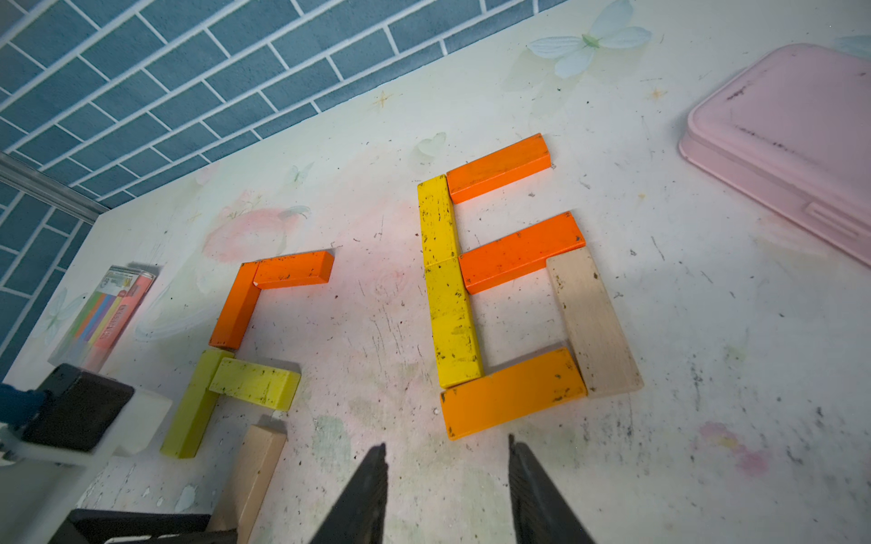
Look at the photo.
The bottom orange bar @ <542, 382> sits 4.3 inches from the gripper's fingertips.
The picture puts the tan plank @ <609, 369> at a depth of 6.9 inches.
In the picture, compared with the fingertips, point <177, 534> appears lower.
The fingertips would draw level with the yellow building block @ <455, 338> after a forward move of 4.5 inches.
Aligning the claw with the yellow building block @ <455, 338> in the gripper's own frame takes 0.4 inches to the right and 1.7 inches down.
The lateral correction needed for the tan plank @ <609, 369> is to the right.
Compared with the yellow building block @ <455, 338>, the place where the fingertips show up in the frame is lower.
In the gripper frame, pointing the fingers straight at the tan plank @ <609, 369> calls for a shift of 3.8 inches to the right and 1.3 inches down.
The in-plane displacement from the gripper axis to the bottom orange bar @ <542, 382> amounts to 2.4 inches to the right and 1.8 inches down.
